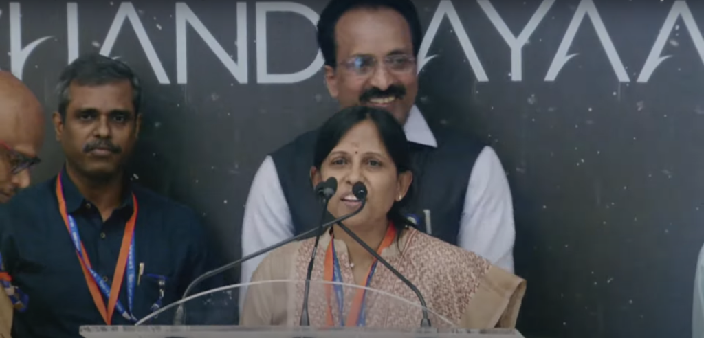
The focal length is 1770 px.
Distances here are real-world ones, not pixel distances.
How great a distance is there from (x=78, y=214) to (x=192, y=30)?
775mm

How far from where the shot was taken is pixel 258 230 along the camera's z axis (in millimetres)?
6152

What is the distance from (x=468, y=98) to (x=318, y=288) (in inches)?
88.0

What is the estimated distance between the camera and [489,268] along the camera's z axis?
5902 mm

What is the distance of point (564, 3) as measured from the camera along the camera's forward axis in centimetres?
623

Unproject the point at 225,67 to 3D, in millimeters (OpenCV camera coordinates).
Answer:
(-450, -360, 6277)

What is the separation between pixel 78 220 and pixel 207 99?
2.07 feet

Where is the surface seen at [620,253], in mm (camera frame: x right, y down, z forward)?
(937, 296, 6172)

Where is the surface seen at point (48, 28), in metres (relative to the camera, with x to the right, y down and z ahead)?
(-1.09, -0.50, 6.35)

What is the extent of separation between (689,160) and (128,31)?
2036 mm

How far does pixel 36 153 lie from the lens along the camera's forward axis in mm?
6281

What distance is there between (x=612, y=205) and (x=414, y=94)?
794 mm

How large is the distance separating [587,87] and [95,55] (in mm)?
1741

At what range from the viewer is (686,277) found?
6.16 m

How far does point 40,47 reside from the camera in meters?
6.32

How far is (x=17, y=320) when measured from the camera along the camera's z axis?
603 cm

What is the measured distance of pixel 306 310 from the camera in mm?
4070

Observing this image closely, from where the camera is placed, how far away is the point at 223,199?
245 inches
